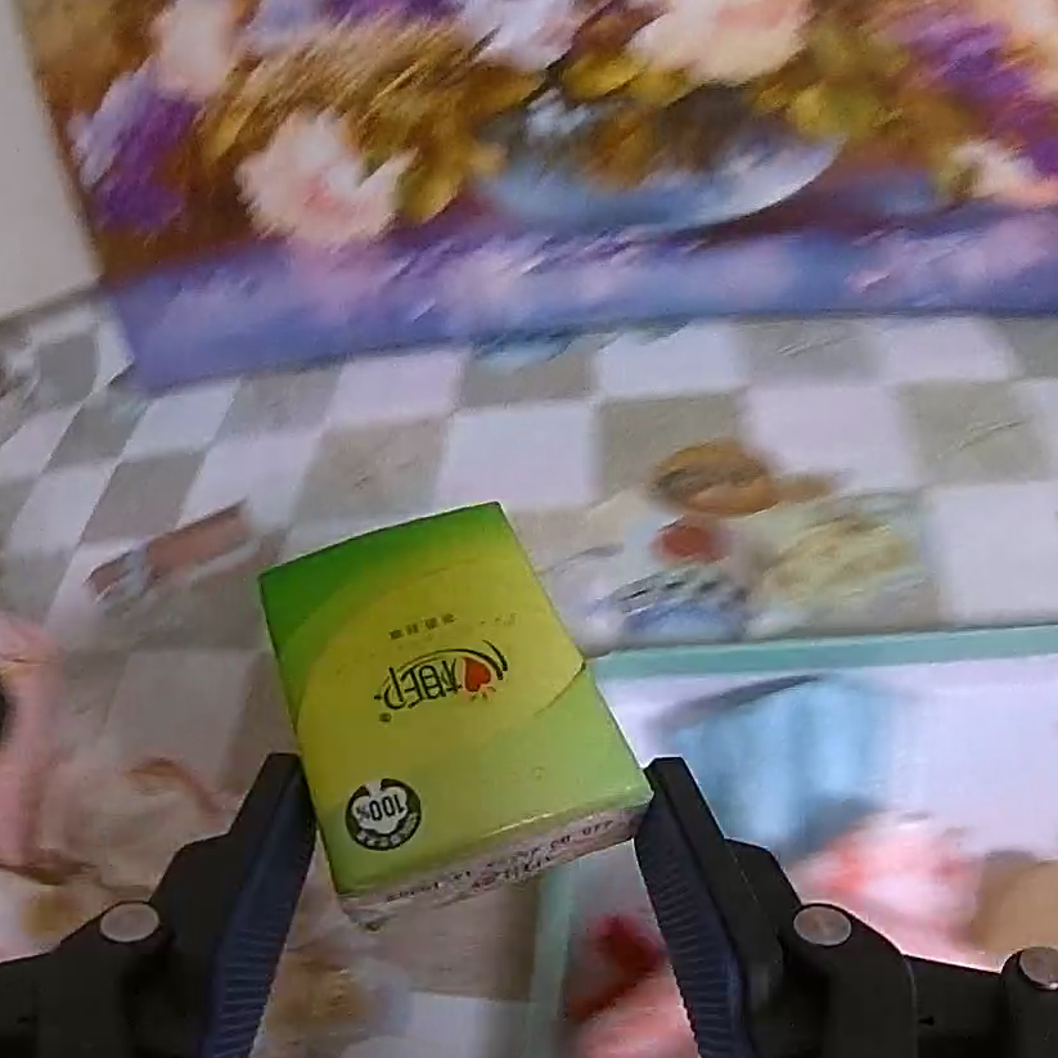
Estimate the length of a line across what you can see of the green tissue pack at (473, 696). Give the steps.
Physical size ≈ 4.4 cm
Endpoints: (301, 752), (584, 661)
Size in pixels = √((584 − 301)² + (752 − 661)²) = 297 px
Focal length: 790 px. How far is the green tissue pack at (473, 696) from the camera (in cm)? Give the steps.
Depth = focal length × physical size / size in pixels = 790 × 4.4 / 297 = 11.7 cm
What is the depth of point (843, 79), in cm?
26.8
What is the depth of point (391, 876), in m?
0.099
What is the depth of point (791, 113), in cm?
28.5
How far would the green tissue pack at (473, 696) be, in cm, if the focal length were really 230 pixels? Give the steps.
Depth = focal length × physical size / size in pixels = 230 × 4.4 / 297 = 3.4 cm
